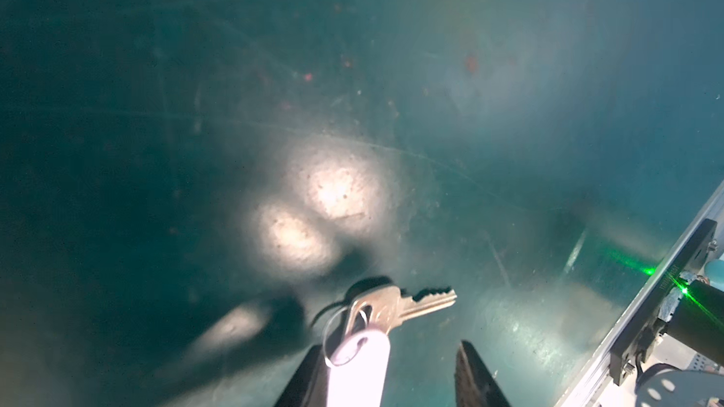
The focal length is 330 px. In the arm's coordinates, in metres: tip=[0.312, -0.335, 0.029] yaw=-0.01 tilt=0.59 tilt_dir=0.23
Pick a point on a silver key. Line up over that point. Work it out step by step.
Silver key: pixel (392, 307)
Where the gripper would land: (355, 319)
Error right in the image ≈ 0.015 m
Error up in the image ≈ -0.003 m
Image right, in the arm's axes = (cos(yaw), sin(yaw)) = (cos(-0.01), sin(-0.01)) = (1.000, -0.010)
Image up, in the arm's axes = (-sin(yaw), cos(yaw)) = (0.010, 1.000)
Move = error right × image right + error up × image up = 0.015 × (1.000, -0.010) + (-0.003) × (0.010, 1.000) = (0.015, -0.003) m
New position = tip + move = (0.312, -0.335) + (0.015, -0.003) = (0.327, -0.338) m
Distance to move = √(0.015² + (-0.003)²) = 0.015 m
Lined up already (within 0.02 m)? 0.015 < 0.02, so yes
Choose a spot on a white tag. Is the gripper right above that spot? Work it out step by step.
White tag: pixel (359, 357)
Where the gripper would land: (355, 319)
Error right in the image ≈ 0.000 m
Error up in the image ≈ -0.014 m
Image right, in the arm's axes = (cos(yaw), sin(yaw)) = (cos(-0.01), sin(-0.01)) = (1.000, -0.010)
Image up, in the arm's axes = (-sin(yaw), cos(yaw)) = (0.010, 1.000)
Move = error right × image right + error up × image up = 0.000 × (1.000, -0.010) + (-0.014) × (0.010, 1.000) = (0.000, -0.014) m
New position = tip + move = (0.312, -0.335) + (0.000, -0.014) = (0.312, -0.349) m
Distance to move = √(0.000² + (-0.014)²) = 0.014 m
Lined up (within 0.02 m)? 0.014 < 0.02, so yes
